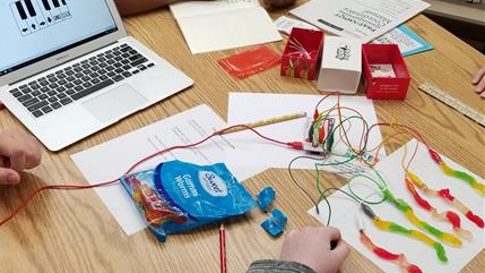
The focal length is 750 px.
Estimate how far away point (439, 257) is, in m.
1.131
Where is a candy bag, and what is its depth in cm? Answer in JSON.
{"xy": [185, 196], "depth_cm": 116.4}
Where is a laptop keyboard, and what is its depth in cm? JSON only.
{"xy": [80, 79], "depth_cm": 140.4}
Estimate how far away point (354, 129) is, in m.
1.339
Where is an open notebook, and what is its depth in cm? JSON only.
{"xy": [225, 20], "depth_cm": 161.2}
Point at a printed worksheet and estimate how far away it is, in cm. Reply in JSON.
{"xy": [360, 9], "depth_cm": 164.9}
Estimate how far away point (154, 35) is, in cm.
156.6
